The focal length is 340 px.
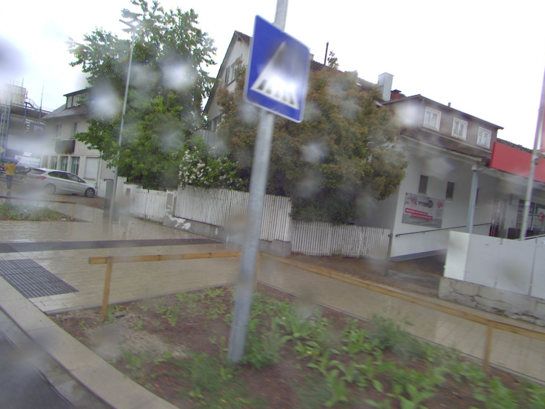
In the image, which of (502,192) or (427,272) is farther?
(502,192)

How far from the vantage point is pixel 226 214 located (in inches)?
430

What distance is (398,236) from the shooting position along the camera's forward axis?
36.6ft

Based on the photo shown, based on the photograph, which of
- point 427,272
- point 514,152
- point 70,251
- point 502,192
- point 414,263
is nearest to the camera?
point 70,251

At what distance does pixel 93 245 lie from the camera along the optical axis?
25.3ft

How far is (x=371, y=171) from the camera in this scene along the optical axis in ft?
28.8

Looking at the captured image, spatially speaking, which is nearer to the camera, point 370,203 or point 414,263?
point 370,203

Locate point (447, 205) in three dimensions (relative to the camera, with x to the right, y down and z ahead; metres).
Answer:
(6.46, 0.04, 12.21)

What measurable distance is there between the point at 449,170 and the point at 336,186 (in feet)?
19.9

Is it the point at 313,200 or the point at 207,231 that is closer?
the point at 313,200

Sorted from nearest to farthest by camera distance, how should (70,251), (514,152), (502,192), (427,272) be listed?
(70,251)
(514,152)
(427,272)
(502,192)

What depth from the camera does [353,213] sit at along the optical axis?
1015cm

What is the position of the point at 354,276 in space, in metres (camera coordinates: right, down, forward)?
(1.96, 1.64, 7.87)

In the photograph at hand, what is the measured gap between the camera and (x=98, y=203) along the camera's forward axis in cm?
2006

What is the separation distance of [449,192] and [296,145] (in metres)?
7.55

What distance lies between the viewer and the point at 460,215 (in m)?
12.5

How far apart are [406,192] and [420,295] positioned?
523cm

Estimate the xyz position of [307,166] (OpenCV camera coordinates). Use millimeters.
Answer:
(854, -904, 8267)

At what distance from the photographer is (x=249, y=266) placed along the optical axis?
765 cm

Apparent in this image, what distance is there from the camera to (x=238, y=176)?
39.4ft

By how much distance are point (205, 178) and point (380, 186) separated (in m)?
5.56

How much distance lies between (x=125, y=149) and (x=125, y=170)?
99 cm

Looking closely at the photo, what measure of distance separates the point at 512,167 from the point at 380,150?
130 inches
